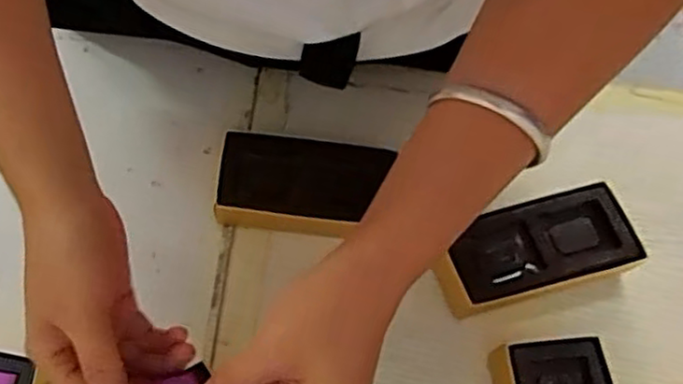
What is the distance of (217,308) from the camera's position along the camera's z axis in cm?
41.4

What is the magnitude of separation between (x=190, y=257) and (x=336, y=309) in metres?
0.171

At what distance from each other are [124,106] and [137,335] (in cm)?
20.1

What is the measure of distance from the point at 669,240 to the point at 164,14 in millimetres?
365

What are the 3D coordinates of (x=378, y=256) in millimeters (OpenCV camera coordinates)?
(15, 29, 296)

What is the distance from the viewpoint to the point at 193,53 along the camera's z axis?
0.497m

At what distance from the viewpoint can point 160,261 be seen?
426 mm

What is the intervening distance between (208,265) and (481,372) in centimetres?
18.4

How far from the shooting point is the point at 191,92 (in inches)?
19.18

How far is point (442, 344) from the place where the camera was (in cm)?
42.8

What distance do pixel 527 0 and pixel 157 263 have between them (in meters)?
0.259

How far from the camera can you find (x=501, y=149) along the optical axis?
0.305 meters

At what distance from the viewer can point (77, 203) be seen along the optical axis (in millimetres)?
298

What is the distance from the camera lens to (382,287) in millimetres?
298

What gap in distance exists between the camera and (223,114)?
0.483 m

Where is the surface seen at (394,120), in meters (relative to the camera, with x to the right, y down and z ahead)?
(0.037, -0.053, 0.534)

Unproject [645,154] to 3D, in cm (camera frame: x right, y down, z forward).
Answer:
(20.7, -2.3, 52.3)

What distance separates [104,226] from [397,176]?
0.462 ft
